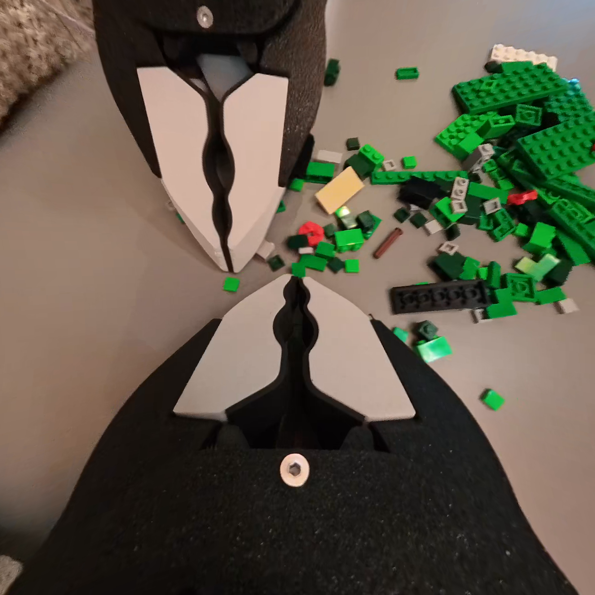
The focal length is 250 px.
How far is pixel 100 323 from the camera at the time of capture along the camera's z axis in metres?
0.144

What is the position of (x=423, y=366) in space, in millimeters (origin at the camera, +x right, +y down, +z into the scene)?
(39, 21, 77)

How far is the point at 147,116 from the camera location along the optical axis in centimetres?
10.8

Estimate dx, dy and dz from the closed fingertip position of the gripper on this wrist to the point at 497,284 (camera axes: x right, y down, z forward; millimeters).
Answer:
(119, 2, 6)

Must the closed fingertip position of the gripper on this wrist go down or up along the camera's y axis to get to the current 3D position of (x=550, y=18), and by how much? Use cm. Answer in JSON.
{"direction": "up", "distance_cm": 22.7}

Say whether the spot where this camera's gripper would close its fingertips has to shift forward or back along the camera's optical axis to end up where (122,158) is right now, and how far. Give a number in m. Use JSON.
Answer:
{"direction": "forward", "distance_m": 0.030}

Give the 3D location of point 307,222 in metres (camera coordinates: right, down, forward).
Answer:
(0.006, -0.049, 0.162)

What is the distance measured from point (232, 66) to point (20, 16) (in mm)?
181

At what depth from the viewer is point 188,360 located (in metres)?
0.078

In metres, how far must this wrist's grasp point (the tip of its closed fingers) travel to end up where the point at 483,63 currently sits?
0.237

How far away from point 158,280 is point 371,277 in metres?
0.129

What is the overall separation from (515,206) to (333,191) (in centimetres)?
11.7

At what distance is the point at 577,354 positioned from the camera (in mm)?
141

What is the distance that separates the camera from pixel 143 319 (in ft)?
0.476

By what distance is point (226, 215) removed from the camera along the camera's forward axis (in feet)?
0.465

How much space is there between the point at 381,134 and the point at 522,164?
0.299 ft

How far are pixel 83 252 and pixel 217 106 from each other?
120mm

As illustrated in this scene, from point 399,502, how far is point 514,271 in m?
0.167

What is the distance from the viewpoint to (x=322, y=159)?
0.545ft

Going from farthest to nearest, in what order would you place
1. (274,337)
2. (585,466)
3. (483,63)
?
(483,63)
(585,466)
(274,337)

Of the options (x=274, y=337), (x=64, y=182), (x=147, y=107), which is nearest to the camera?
(x=274, y=337)

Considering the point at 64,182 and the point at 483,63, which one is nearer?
the point at 64,182

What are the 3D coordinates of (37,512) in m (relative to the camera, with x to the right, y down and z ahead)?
(-0.125, 0.103, 0.120)

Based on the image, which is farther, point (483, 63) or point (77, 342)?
point (483, 63)

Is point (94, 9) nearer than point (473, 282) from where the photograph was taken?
Yes

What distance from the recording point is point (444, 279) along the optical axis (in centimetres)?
15.2

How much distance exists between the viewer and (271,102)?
0.341 feet
